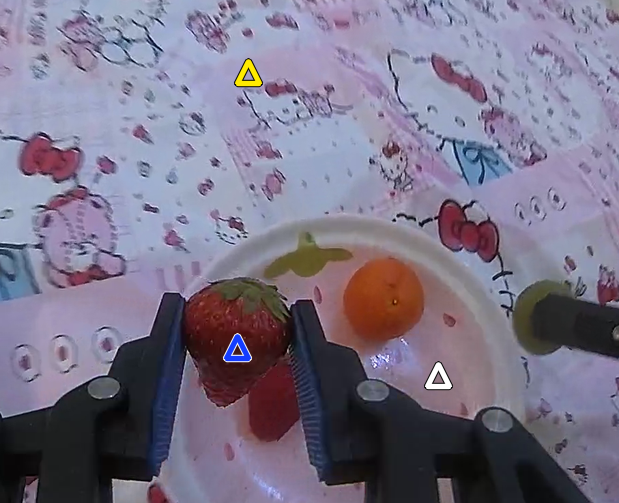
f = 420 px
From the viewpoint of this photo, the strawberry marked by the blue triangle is 10.5 centimetres away.
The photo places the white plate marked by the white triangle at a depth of 23.1 centimetres.
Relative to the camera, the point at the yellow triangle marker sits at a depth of 29.3 centimetres.
